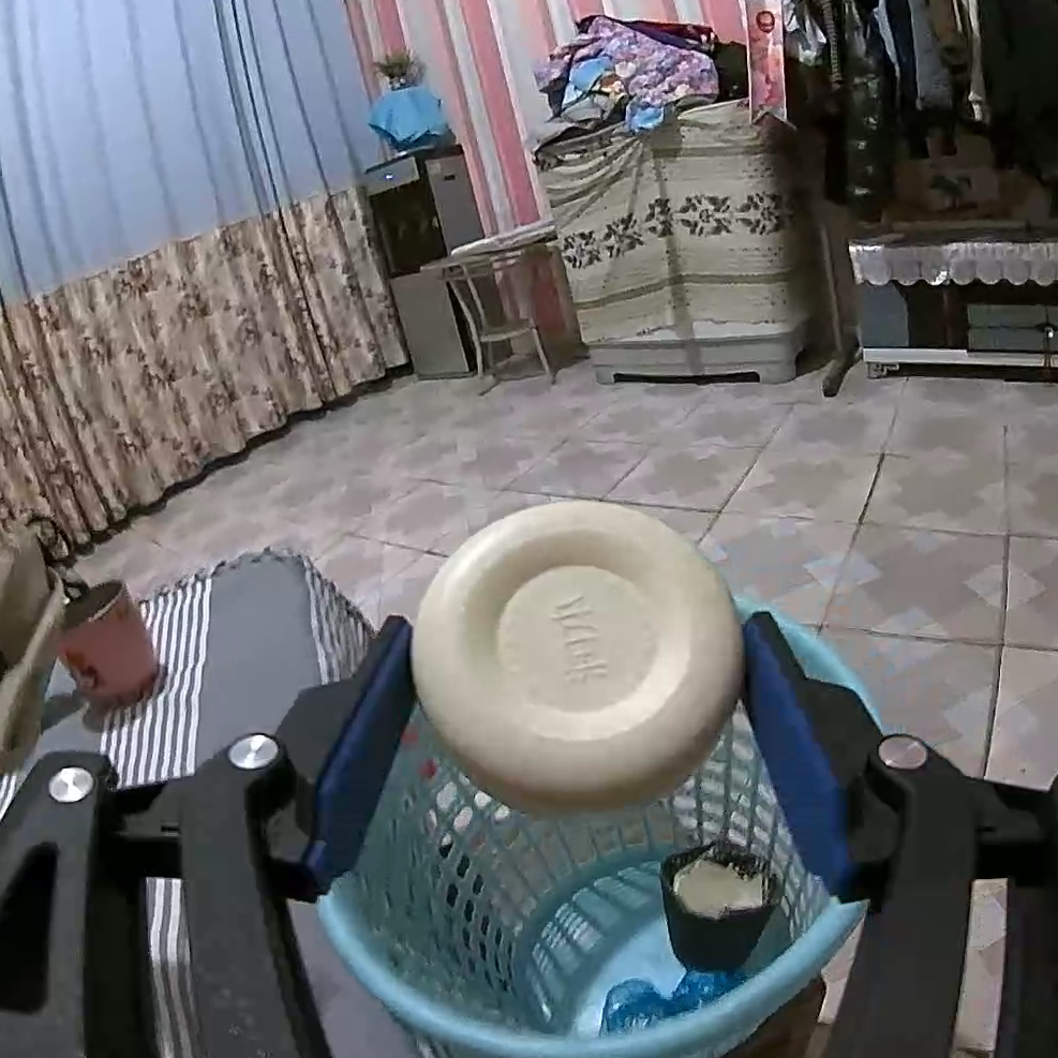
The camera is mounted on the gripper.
> If I'm looking through this camera, how far away is the small black cup?
30.2 centimeters
> how wide would u say the round cream-white lid is
5.6 centimeters
